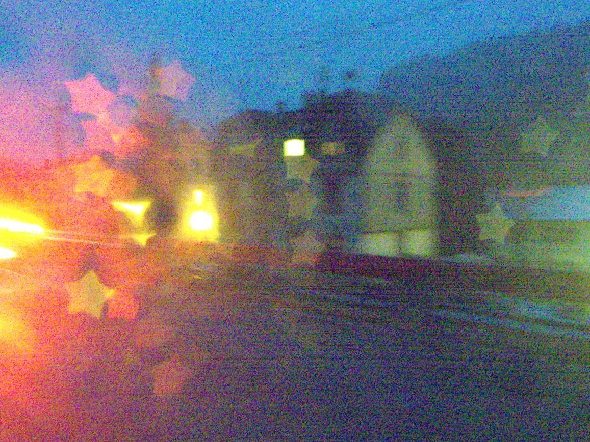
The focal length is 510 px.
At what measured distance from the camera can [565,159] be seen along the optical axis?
108 ft

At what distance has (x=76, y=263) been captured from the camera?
900 cm

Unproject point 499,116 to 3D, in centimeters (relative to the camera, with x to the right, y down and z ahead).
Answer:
(1407, -698, 3386)

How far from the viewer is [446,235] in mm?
32612

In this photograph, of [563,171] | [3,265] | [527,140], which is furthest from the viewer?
[527,140]

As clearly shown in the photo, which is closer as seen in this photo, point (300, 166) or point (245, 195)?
point (300, 166)

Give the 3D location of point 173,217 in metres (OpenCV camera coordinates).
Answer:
(-8.95, -0.28, 38.28)

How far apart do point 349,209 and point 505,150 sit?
12754 millimetres

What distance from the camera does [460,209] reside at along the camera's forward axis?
107ft

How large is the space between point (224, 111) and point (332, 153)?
2643 centimetres

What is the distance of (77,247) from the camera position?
29.8ft

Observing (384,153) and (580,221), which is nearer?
(384,153)

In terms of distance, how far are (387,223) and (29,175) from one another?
57.9 m

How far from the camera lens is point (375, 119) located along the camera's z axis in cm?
2953

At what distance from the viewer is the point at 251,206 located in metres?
34.8

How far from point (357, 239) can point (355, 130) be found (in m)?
5.98

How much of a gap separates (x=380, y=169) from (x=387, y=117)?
2.99 meters

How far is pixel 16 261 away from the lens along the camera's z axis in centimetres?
831

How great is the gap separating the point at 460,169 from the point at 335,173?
31.8 ft

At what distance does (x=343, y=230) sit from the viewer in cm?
2856

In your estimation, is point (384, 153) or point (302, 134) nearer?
point (384, 153)

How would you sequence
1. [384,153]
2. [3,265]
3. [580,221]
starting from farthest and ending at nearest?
[580,221]
[384,153]
[3,265]

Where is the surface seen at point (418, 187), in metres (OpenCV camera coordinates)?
(7.76, -2.06, 31.38)
